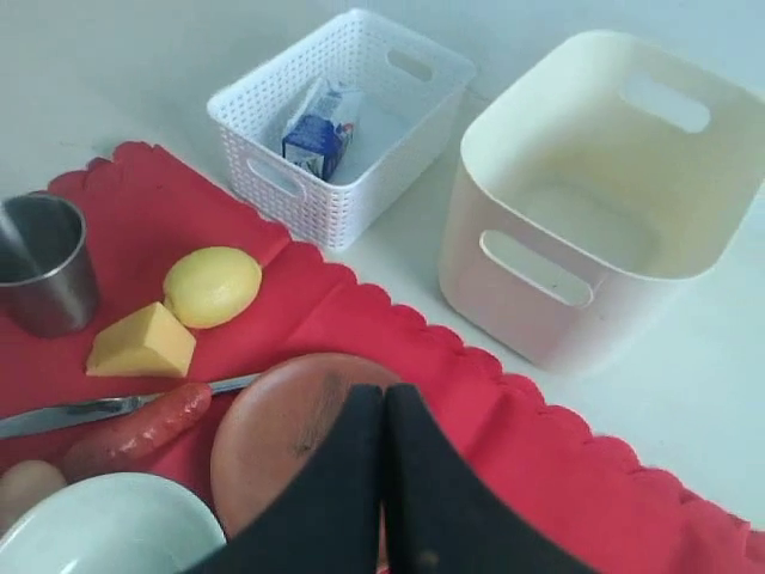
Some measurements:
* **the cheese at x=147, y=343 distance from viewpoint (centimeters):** 39
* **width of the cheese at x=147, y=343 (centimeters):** 5
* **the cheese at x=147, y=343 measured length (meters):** 0.07
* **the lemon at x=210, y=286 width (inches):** 3
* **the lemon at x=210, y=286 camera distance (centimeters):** 42
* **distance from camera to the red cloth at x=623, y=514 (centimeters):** 39
